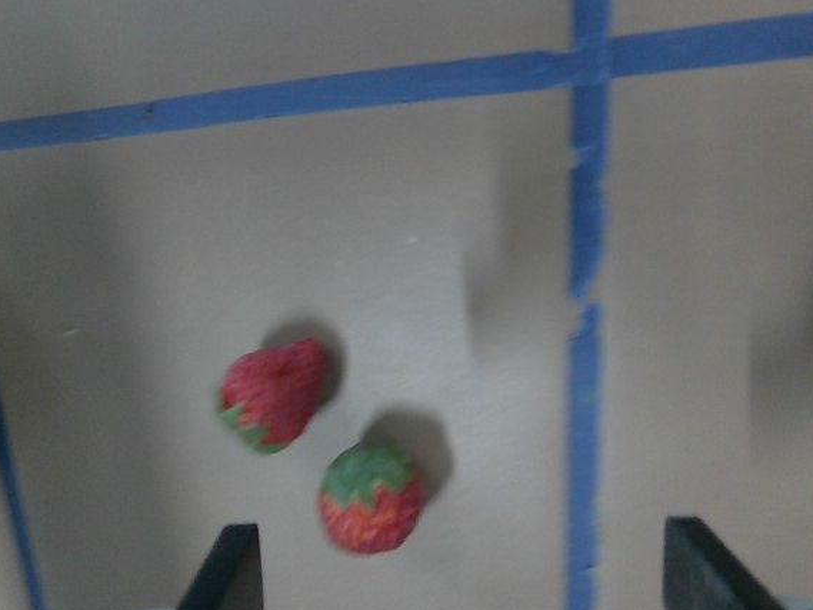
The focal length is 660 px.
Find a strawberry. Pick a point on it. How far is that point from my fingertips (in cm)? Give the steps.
Where the fingertips would meet: at (458, 538), depth ≈ 16.0 cm
Strawberry: at (372, 496), depth ≈ 20.1 cm
Forward = object depth − fingertip depth = 20.1 − 16.0 = 4.1 cm
Right of the fingertips ≈ -2.3 cm
Down from the fingertips ≈ 0.2 cm
Total distance = √(forward² + right² + down²) = √(4.1² + (-2.3)² + 0.2²) = 4.7 cm
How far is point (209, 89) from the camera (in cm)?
20.5
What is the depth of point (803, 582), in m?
0.184
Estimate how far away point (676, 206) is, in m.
0.171
